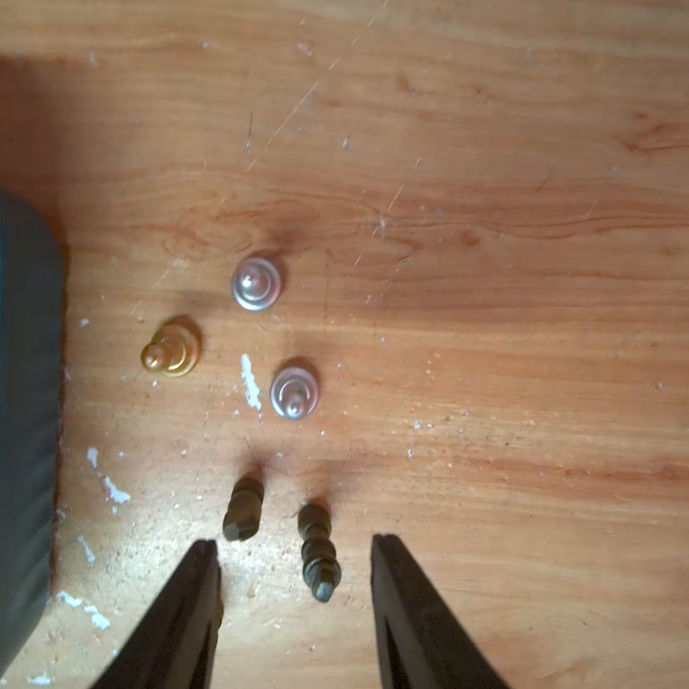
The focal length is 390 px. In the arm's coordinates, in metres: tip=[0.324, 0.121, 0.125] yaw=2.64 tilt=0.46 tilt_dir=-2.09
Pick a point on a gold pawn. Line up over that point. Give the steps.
Gold pawn: pixel (170, 354)
Going straight down, the gripper lands at: (296, 437)
Offset right in the picture ≈ -0.057 m
Offset up in the picture ≈ 0.043 m
Picture right, in the arm's axes = (cos(yaw), sin(yaw)) = (cos(2.64), sin(2.64)) = (-0.877, 0.481)
Picture up, in the arm's axes = (-sin(yaw), cos(yaw)) = (-0.481, -0.877)
Move = offset right × picture right + offset up × picture up = -0.057 × (-0.877, 0.481) + 0.043 × (-0.481, -0.877) = (0.029, -0.065) m
Goal = tip + move = (0.324, 0.121) + (0.029, -0.065) = (0.353, 0.056) m
Distance to move = √(0.029² + (-0.065)²) = 0.071 m
Already lined up (within 0.02 m)? 0.071 ≥ 0.02, so no
